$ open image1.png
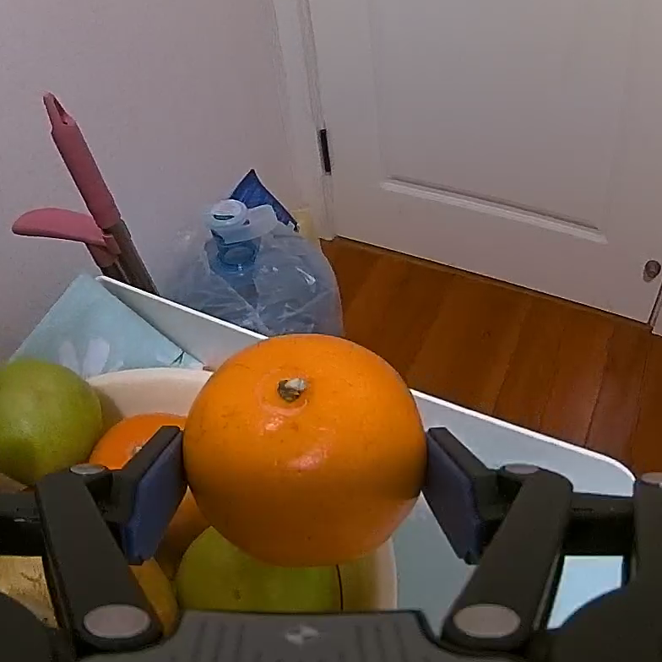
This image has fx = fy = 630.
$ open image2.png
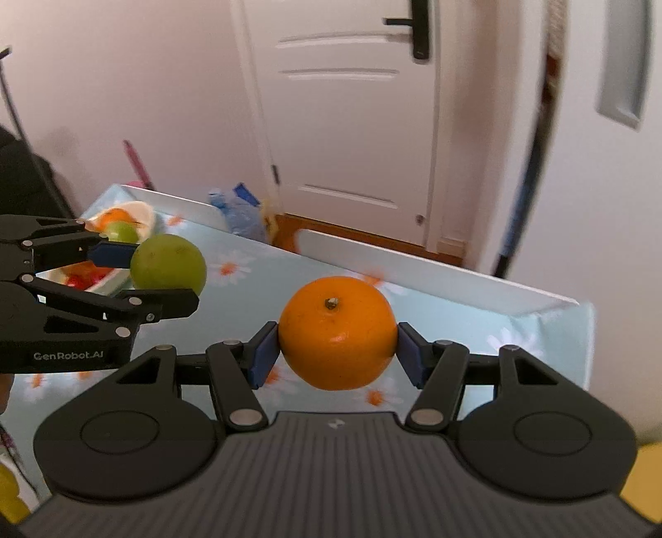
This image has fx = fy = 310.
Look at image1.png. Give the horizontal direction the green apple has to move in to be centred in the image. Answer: right
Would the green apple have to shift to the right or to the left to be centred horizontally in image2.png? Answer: right
